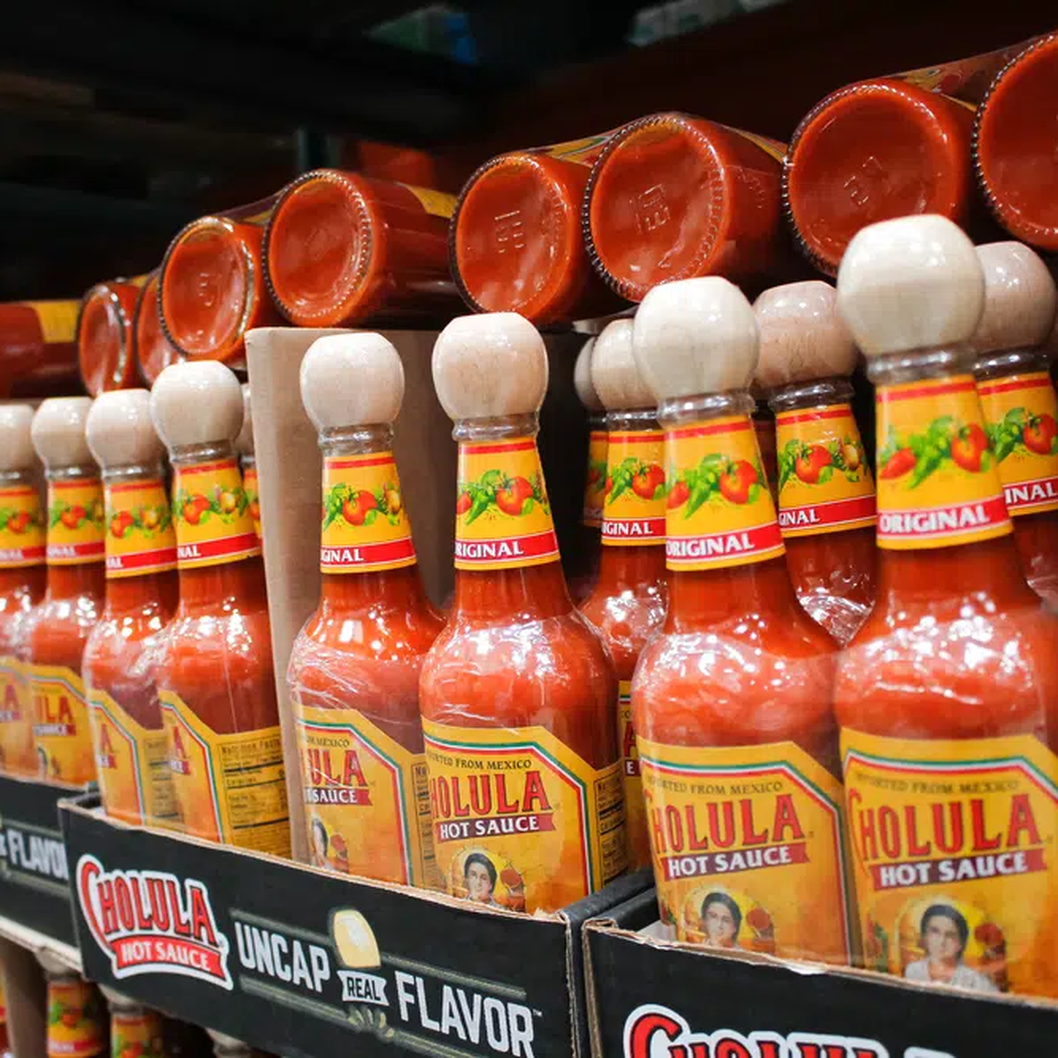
Do you think the bottle label @ 976,863 or the spot at 877,113 is closer to the camera?
Answer:
The bottle label @ 976,863, I think.
The spot at 1055,865 is how far from the camera?
Answer:
Approximately 446 millimeters.
depth of the wooden bottle cap @ 911,286
Answer:
The wooden bottle cap @ 911,286 sits about 439 millimeters away.
Based on this photo, what's the distance between the bottle label @ 976,863 and the wooden bottle cap @ 911,286?
Answer:
About 151 millimeters apart.
Now find how far the hot sauce bottle @ 957,667 is from the spot at 1055,865.
Answer:
Just about 57 millimeters.
What's the range from the camera to the hot sauce bottle @ 957,667?
Answer:
Roughly 446 millimeters from the viewpoint.
Based on this photo, what's the distance between the spot at 1019,397 and the spot at 877,113?
Answer:
Close to 107 millimeters.
How far from the camera would you say the spot at 735,665 is?
Answer:
The spot at 735,665 sits about 485 millimeters away.
